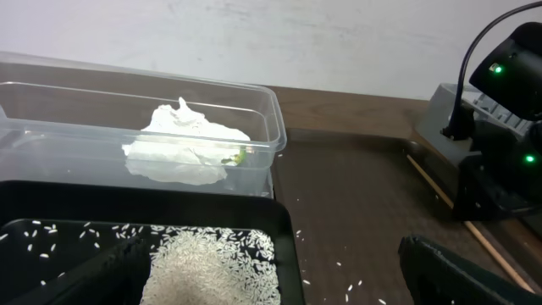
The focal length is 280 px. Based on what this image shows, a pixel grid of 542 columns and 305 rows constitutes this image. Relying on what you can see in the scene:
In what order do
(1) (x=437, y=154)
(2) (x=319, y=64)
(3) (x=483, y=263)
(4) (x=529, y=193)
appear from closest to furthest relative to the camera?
(4) (x=529, y=193), (3) (x=483, y=263), (1) (x=437, y=154), (2) (x=319, y=64)

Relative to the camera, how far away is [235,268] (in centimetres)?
25.0

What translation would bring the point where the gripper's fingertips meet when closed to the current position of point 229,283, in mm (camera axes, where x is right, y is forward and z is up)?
(-36, 142, -79)

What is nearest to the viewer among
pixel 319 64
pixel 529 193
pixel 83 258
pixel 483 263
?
pixel 83 258

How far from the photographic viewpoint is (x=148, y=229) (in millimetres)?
266

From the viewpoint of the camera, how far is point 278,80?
2.015ft

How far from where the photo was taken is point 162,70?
55.5 cm

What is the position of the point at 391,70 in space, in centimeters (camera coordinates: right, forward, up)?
(28.5, 65.8, 19.7)

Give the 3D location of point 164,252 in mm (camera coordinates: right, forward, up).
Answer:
(-99, 250, -91)

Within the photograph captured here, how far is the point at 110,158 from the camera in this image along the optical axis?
0.239m

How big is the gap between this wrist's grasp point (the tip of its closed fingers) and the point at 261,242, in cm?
19.3

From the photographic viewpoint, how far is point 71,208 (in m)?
0.253

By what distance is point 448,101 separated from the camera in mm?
501

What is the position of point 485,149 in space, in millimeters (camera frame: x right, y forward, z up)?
(234, 300, 4)

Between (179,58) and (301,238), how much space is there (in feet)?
1.426

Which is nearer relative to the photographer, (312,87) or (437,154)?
(437,154)

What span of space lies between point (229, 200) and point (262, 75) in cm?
39.4

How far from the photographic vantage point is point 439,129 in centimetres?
51.7

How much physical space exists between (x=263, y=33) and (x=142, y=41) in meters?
0.232

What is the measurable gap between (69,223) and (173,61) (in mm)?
383

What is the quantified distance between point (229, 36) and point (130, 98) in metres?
0.277

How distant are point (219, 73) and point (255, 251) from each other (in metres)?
0.418

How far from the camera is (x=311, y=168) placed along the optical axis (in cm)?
39.7

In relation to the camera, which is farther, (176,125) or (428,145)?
(428,145)

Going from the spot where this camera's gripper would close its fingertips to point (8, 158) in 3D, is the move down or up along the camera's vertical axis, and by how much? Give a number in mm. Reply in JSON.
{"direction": "up", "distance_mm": 29}

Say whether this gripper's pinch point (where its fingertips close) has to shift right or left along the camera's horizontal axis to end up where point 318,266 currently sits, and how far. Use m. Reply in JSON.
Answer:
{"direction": "right", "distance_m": 0.046}

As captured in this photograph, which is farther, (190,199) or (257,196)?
(257,196)
